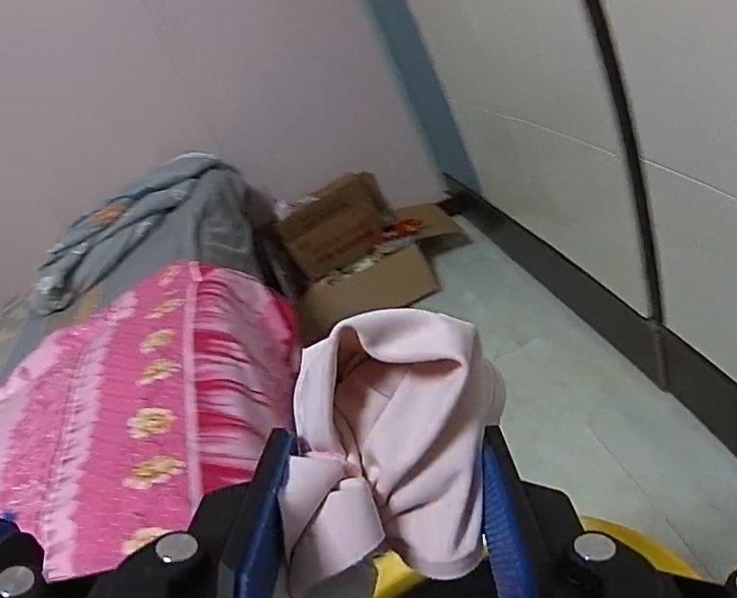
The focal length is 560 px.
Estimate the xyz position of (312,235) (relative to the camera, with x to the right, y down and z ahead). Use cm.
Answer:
(-16.0, -18.0, 155.8)

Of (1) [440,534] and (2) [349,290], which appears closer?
(1) [440,534]

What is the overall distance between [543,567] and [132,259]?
51.68 inches

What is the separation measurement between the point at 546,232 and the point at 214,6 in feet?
3.873

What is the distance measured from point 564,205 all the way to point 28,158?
1.618m

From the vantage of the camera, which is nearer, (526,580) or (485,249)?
(526,580)

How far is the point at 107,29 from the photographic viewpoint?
1.426 m

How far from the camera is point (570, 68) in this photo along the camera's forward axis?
2.419 feet

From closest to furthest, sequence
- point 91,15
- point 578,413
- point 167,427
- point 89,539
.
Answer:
point 89,539 < point 167,427 < point 578,413 < point 91,15

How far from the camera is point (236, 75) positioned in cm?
159.1

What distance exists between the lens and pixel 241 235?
4.417 ft

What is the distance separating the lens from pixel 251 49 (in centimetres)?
156.5

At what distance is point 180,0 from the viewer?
1.442 metres

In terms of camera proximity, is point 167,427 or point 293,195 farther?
point 293,195

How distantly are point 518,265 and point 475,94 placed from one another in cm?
55.8

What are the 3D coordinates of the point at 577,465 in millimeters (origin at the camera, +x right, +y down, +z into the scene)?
(386, 310, 946)

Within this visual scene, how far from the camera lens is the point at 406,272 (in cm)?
157.9

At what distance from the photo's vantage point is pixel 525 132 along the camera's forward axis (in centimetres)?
102.2

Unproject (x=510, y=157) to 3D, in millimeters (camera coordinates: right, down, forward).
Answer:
(311, -313, 1164)

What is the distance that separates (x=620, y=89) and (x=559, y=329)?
0.719 metres

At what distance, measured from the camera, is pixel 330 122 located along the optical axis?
172.2 cm

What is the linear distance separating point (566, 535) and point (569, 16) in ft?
2.522

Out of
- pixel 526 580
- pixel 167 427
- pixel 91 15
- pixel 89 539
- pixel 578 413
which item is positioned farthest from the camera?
pixel 91 15
